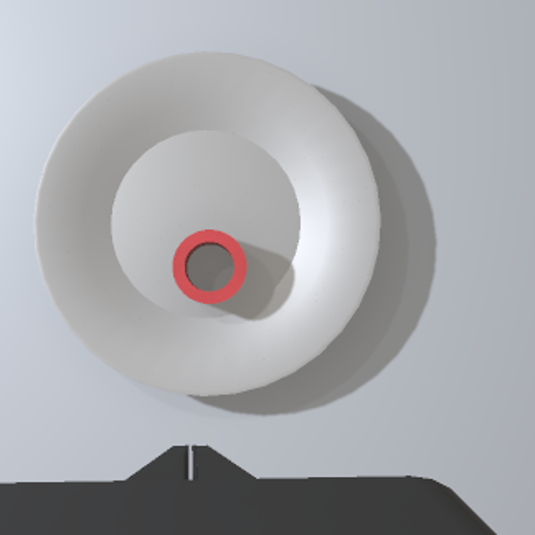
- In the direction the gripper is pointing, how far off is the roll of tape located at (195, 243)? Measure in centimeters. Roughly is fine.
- 17 centimeters
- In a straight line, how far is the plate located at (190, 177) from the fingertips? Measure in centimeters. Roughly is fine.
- 22 centimeters
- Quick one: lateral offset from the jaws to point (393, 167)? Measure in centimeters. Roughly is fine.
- 14 centimeters right
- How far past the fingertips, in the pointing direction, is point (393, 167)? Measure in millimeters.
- 186 millimeters
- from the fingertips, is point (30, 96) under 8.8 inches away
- No
